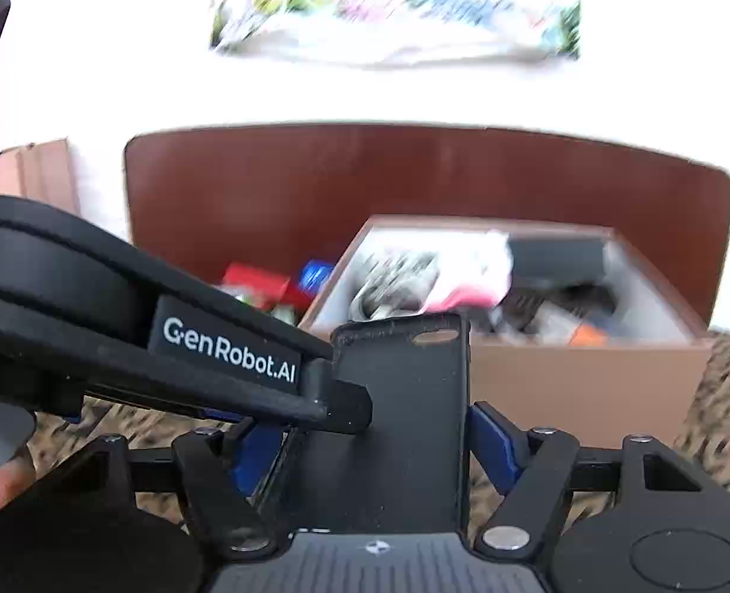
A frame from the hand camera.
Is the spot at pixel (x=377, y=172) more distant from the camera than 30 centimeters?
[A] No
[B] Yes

[B]

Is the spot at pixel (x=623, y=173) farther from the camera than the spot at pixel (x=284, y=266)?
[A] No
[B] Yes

[A]

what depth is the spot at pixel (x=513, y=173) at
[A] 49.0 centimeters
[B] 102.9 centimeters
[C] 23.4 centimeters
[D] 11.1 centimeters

[A]

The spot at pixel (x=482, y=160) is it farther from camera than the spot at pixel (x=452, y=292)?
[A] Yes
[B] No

[A]

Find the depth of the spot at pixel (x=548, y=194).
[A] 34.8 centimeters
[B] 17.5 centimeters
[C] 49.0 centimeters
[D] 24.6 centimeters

[C]

